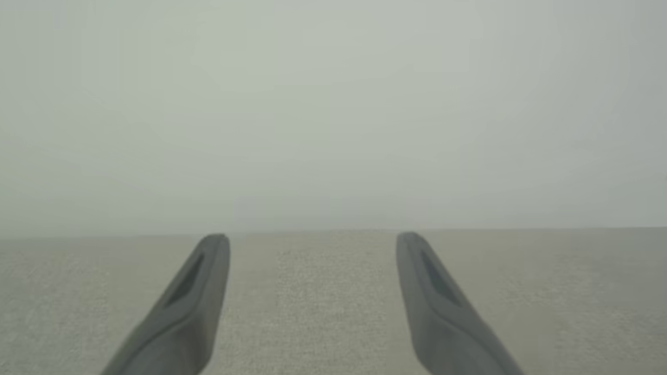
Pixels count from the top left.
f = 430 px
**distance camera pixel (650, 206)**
73.8 centimeters

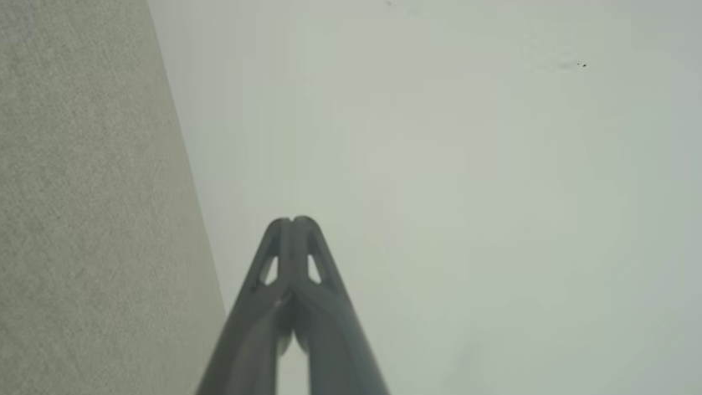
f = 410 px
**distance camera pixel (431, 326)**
86.8 centimeters

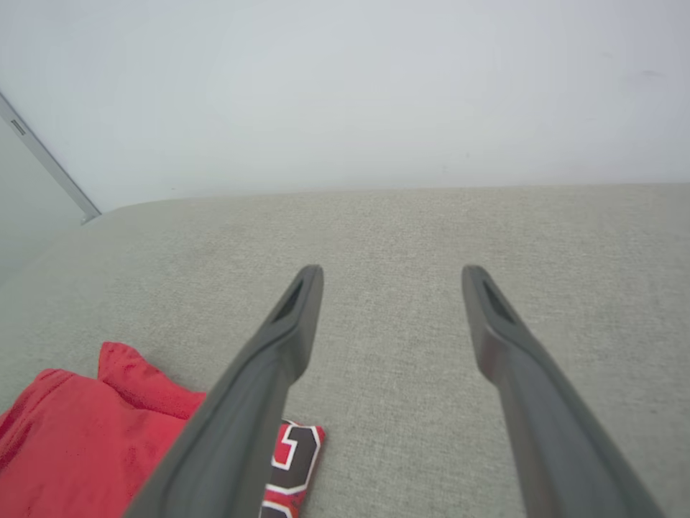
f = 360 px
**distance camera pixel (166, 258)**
46.5 centimeters

